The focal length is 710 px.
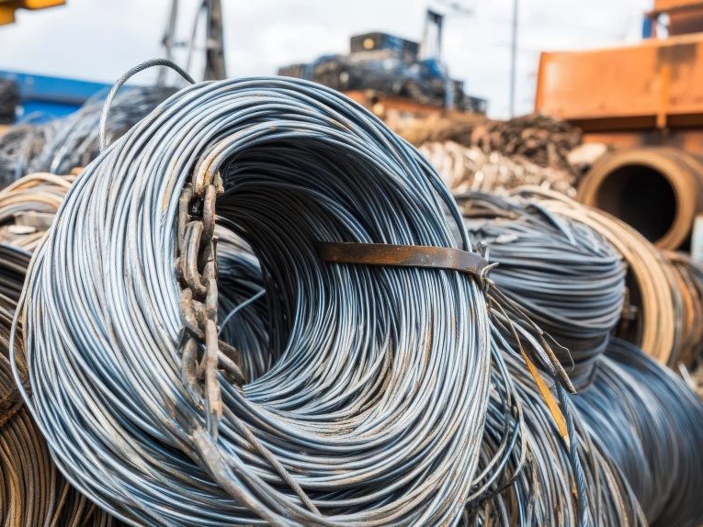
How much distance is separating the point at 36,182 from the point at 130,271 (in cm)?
161

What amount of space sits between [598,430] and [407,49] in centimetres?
1134

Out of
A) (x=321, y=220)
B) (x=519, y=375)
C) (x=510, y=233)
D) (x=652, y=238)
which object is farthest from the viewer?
(x=652, y=238)

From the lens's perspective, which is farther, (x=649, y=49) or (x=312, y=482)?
(x=649, y=49)

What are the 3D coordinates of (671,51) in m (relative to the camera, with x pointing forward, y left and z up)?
(6.56, -2.91, 1.93)

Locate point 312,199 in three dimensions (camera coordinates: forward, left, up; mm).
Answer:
(1467, 80, 132)

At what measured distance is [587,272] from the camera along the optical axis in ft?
7.10

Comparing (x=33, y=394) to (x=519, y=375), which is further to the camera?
(x=519, y=375)

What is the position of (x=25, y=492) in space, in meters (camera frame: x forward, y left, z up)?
(1.23, 0.57, -0.40)

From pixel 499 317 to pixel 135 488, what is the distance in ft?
3.04

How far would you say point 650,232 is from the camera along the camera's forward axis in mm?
6444

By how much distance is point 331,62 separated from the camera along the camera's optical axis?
31.3 ft

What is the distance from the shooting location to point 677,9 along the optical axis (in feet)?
25.5

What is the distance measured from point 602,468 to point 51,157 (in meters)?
3.14

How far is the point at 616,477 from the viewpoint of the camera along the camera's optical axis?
1.96 metres

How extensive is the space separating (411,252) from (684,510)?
198 cm

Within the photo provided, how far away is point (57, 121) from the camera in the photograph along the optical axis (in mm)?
4870

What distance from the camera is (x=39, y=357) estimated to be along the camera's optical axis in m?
1.01

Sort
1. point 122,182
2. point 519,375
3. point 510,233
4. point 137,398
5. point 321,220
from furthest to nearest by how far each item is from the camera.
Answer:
point 510,233
point 519,375
point 321,220
point 122,182
point 137,398

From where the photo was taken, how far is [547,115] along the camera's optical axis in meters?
7.18

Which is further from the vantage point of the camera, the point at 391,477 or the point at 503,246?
the point at 503,246

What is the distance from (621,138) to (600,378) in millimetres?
5124

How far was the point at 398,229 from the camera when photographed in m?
1.45
